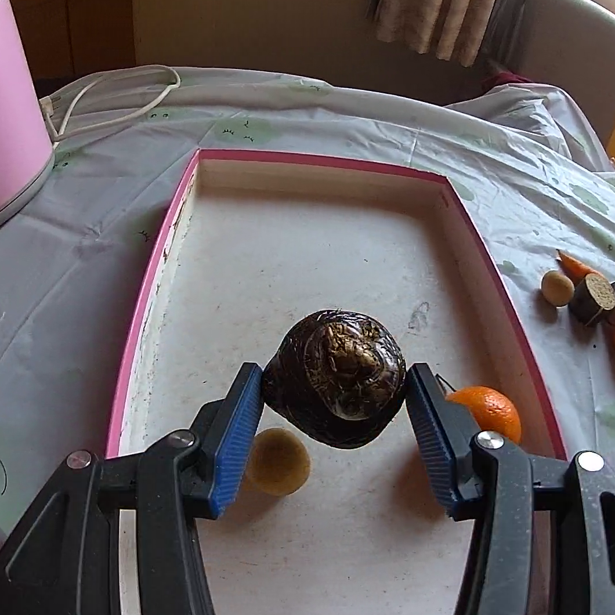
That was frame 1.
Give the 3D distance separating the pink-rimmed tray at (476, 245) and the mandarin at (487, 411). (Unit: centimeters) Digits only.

12.1

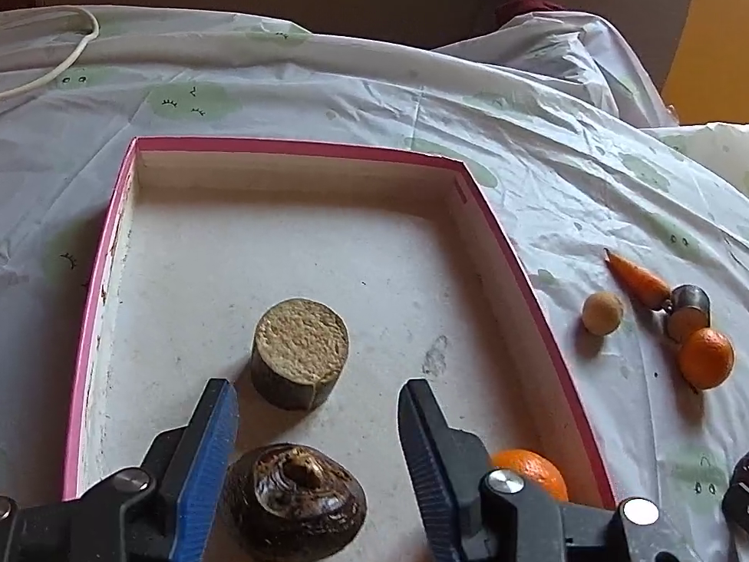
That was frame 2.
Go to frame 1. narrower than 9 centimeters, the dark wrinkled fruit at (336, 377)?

yes

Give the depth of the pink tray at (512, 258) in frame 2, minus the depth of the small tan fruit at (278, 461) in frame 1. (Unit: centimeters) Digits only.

10.2

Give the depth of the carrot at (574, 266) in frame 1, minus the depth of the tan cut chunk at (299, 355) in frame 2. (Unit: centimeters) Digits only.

9.5

